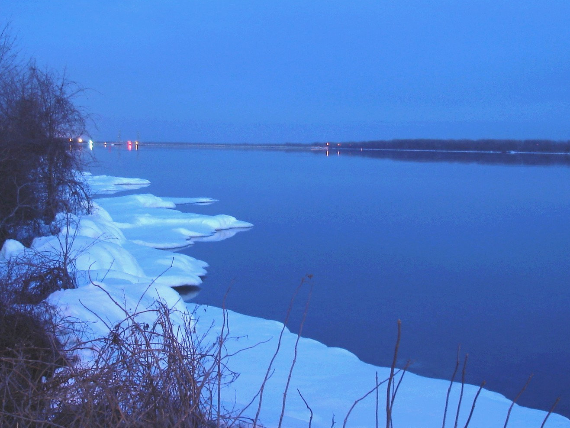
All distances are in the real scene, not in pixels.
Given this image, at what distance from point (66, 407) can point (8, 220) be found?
11.3 metres

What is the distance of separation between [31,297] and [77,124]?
10.5 meters

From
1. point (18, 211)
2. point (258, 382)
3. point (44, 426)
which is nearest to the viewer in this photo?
point (44, 426)

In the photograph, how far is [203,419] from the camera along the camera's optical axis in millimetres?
3581

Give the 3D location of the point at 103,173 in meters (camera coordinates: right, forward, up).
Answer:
(-18.62, 59.92, 4.17)

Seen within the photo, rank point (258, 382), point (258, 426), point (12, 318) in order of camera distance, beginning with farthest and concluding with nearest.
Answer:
point (258, 382), point (12, 318), point (258, 426)

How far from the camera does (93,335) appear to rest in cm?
611

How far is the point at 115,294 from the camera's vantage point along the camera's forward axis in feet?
24.3

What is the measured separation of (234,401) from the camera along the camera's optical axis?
6.21 m

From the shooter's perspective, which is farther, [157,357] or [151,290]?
[151,290]

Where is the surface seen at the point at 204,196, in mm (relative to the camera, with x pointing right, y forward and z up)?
(-4802, 35259, 1048)

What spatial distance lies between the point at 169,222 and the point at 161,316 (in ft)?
64.0

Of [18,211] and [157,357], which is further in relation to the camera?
[18,211]

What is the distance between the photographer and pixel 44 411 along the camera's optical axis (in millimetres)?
3308

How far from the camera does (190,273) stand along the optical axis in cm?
1465

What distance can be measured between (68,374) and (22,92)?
48.1 ft

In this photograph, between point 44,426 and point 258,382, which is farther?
point 258,382

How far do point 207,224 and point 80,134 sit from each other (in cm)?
762

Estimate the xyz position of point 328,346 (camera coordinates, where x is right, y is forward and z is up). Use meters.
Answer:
(0.72, 9.86, -2.16)

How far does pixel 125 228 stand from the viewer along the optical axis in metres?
21.3

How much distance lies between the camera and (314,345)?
9.53 metres

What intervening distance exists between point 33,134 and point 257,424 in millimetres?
12543

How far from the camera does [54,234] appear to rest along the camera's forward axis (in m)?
13.3
